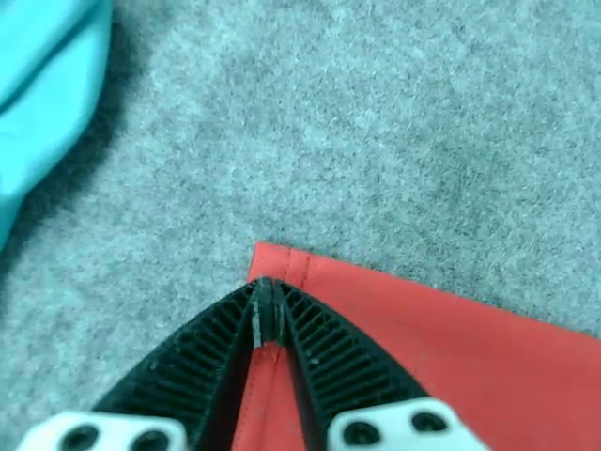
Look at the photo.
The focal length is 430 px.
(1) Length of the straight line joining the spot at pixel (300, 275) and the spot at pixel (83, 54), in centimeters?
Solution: 9.1 centimeters
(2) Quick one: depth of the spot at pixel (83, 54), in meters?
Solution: 0.118 meters
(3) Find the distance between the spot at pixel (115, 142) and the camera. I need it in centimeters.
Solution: 13.5 centimeters
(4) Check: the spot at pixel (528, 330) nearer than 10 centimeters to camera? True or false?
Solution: false
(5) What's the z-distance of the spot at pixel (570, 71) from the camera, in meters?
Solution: 0.164 meters
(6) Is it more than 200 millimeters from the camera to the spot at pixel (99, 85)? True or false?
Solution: false
